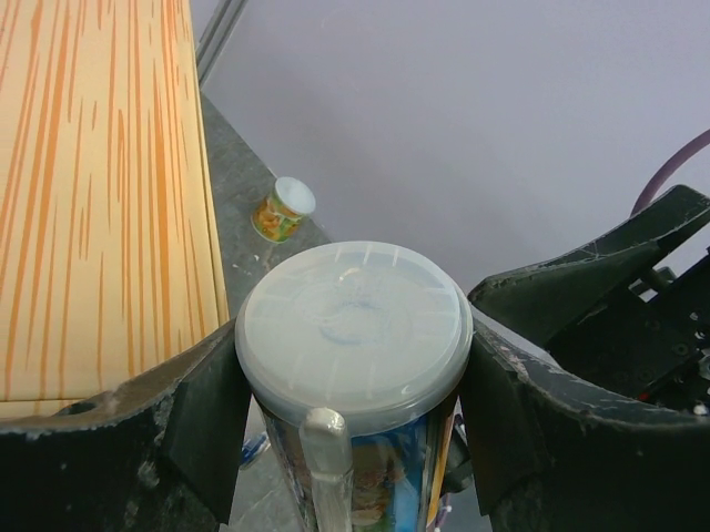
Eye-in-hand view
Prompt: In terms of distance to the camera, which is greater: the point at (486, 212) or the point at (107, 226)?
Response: Out of the point at (486, 212) and the point at (107, 226), the one further from the camera is the point at (486, 212).

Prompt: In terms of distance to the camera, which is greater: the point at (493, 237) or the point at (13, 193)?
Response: Out of the point at (493, 237) and the point at (13, 193), the one further from the camera is the point at (493, 237).

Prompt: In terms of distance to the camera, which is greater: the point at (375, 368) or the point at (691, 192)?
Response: Out of the point at (375, 368) and the point at (691, 192), the one further from the camera is the point at (691, 192).

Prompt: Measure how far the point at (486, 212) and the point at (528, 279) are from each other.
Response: The point at (528, 279) lies at a distance from the point at (486, 212) of about 23.0 inches.

